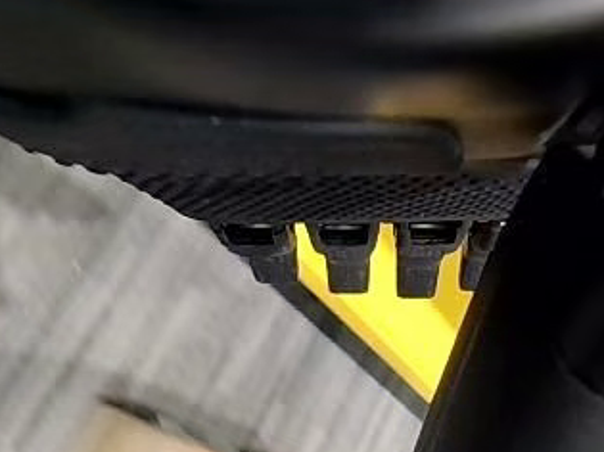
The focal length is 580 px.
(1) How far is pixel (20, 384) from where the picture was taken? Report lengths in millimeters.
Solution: 690mm
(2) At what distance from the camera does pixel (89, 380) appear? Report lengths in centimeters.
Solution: 73.7cm
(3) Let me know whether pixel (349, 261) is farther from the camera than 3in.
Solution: Yes
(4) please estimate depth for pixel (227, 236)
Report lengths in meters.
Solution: 0.133m
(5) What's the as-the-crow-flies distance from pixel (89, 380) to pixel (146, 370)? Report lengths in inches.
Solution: 2.9in
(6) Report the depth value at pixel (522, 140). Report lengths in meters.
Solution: 0.063m
